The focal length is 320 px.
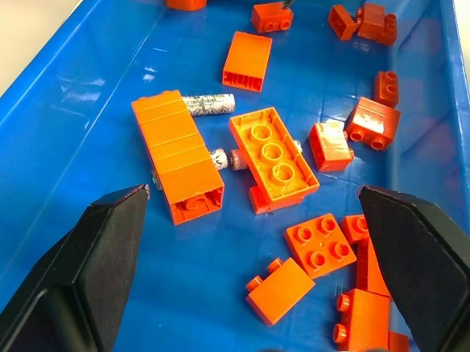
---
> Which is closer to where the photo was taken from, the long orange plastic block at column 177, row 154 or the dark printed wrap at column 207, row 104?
the long orange plastic block
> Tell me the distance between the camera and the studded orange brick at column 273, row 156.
17.5 cm
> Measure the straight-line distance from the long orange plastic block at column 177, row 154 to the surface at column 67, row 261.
10.6 cm
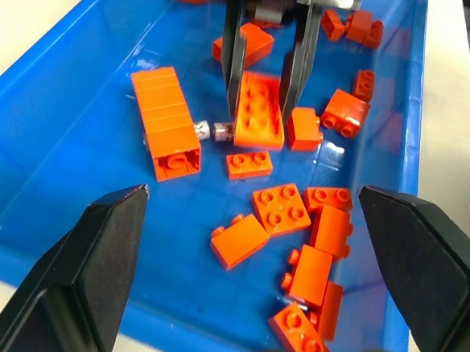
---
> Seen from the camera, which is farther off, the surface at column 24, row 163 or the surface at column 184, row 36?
the surface at column 184, row 36
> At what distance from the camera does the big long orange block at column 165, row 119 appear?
19.0 cm
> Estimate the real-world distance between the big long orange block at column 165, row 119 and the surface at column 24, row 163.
8.4 cm
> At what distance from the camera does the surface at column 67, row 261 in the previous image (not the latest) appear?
6.1 cm
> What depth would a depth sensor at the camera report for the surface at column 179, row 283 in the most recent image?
17.2 cm
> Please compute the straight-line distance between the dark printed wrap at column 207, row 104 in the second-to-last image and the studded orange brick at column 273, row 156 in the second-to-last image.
5.8 cm
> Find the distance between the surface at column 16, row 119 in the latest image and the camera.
16.3 cm
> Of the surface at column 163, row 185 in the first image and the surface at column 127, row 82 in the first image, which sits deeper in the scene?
the surface at column 127, row 82 in the first image
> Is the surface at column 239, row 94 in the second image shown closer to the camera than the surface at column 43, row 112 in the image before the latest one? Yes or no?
no
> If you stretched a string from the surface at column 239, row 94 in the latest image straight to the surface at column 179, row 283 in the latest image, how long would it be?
11.7 cm
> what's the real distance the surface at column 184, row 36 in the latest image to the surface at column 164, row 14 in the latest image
3.2 cm
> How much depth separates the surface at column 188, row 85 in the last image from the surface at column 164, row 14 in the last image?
3.7 cm
